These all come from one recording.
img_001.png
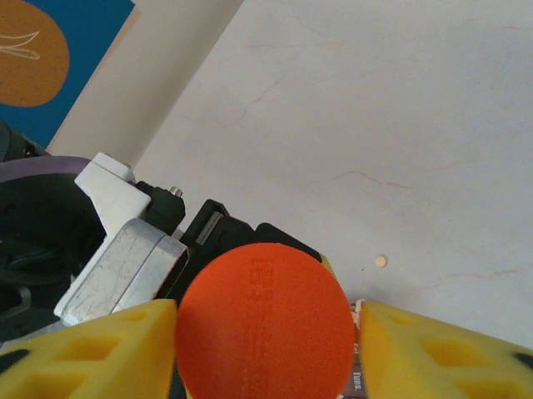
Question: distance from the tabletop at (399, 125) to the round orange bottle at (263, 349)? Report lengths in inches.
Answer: 14.7

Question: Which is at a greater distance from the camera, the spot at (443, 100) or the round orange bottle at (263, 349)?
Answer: spot at (443, 100)

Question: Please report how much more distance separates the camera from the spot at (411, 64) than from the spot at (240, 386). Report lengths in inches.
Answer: 13.0

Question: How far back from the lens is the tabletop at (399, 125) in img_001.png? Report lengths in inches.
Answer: 15.5

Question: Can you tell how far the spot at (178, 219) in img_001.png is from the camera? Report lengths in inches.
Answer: 5.2

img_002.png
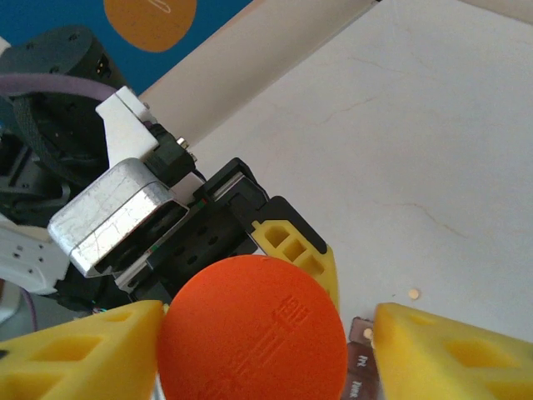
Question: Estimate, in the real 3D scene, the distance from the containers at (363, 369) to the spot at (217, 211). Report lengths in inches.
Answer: 10.2

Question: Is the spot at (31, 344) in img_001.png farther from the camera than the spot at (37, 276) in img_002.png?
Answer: no

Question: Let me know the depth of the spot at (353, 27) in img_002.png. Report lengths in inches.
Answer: 25.7

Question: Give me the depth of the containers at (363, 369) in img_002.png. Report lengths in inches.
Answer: 13.0

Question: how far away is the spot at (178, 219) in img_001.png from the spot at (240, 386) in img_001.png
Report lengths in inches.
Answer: 2.8

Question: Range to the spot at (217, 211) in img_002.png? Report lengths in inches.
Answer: 7.0

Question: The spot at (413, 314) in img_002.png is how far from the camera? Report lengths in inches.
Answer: 3.2

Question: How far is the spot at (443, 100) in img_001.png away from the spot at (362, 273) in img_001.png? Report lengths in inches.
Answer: 8.6

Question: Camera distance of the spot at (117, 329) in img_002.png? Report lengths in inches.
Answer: 2.8

